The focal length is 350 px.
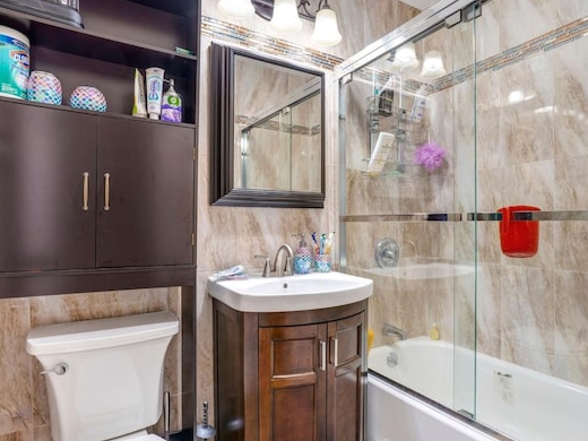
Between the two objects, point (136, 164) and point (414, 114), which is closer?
point (136, 164)

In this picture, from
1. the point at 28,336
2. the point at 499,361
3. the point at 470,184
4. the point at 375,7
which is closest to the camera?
the point at 28,336

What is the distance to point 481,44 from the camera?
5.57 feet

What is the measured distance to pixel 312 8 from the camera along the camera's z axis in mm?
2050

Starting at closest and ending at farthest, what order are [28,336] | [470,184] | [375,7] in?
[28,336], [470,184], [375,7]

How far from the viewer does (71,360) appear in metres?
1.25

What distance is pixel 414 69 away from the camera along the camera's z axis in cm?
192

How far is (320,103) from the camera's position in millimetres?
2042

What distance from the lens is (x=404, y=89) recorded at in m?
2.01

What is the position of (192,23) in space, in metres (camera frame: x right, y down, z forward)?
(-0.42, -0.82, 1.49)

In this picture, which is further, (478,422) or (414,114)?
(414,114)

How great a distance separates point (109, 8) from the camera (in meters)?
1.51

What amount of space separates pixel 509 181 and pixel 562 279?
58cm

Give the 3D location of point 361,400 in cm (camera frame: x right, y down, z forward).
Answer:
(31, 82, 160)

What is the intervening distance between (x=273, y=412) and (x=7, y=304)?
42.0 inches

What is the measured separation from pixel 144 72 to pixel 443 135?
4.77ft

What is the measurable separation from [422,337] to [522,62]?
5.31 feet

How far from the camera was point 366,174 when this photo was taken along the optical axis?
2.10 m

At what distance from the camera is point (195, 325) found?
147cm

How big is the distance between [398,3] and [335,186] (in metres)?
1.35

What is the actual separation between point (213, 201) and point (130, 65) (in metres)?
0.67

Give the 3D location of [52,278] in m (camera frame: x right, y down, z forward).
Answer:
(-0.79, 0.19, 1.20)

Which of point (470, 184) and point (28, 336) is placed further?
point (470, 184)
